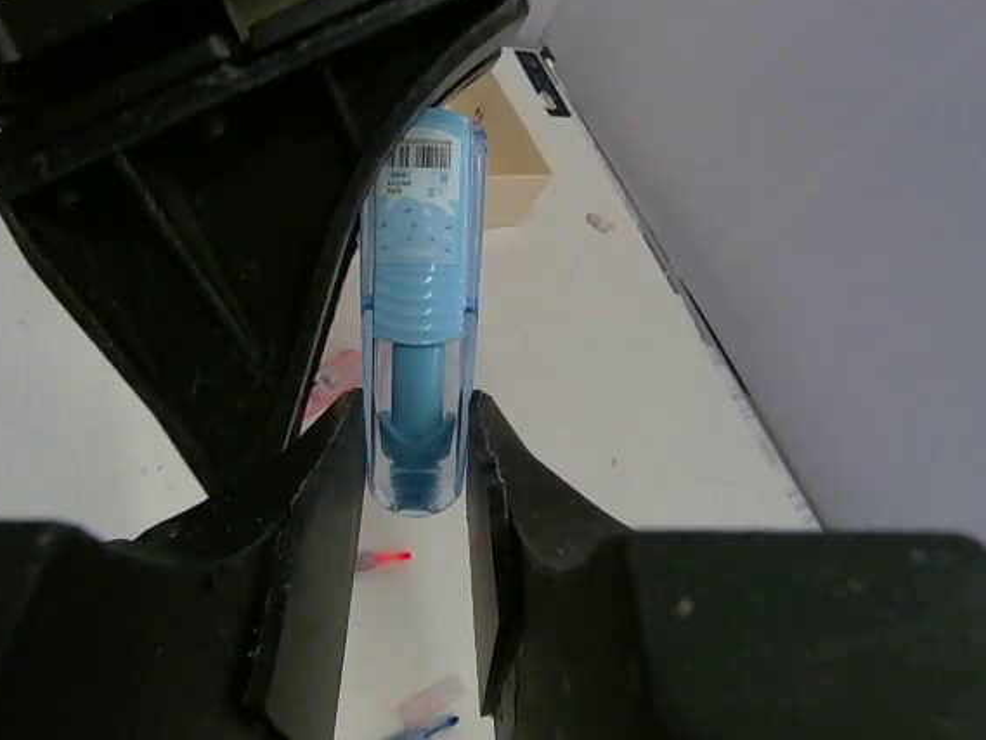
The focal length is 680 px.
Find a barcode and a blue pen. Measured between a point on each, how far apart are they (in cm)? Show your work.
Barcode: at (413, 151), depth: about 13.0 cm
Blue pen: at (423, 207), depth: about 13.1 cm
Offset across the image: about 1.1 cm
Depth offset = 13.1 - 13.0 = 0.1 cm
Distance = sqrt(offset across the image^2 + depth offset^2) = sqrt(1.1^2 + 0.1^2) = 1.1 cm
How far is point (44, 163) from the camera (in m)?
0.110
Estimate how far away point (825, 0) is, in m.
0.565
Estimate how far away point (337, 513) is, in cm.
10.3
